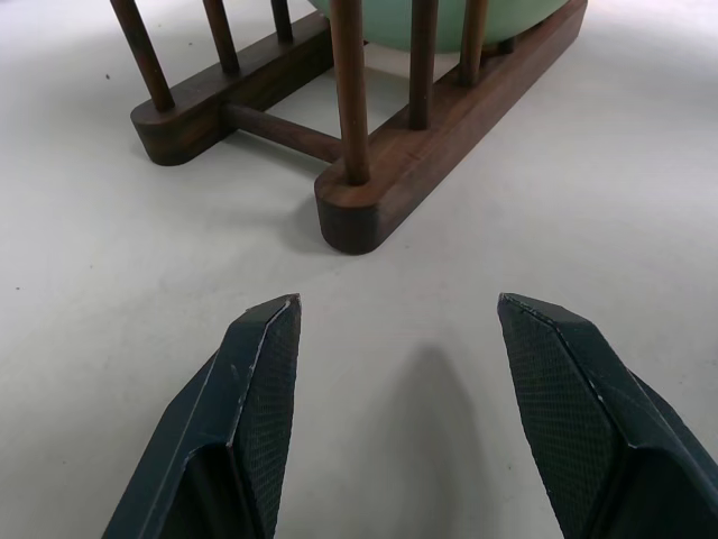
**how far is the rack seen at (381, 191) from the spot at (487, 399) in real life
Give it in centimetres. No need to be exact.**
6 centimeters.

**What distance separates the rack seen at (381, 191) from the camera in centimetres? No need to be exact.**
13 centimeters.

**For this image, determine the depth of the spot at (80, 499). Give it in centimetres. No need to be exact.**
10 centimeters.

